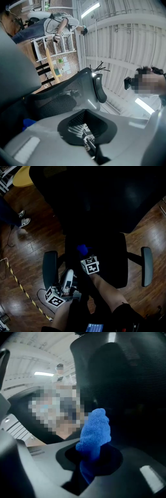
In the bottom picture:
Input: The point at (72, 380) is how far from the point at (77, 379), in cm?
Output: Estimated: 287.9 cm.
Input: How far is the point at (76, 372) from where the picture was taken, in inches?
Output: Its depth is about 6.2 in.
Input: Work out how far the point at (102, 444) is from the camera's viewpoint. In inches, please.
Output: 2.6 in from the camera.
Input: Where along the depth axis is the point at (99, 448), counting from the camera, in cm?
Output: The depth is 6.6 cm.
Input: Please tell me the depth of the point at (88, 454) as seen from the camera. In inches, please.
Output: It's 2.7 in away.
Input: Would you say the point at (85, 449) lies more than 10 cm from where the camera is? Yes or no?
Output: No
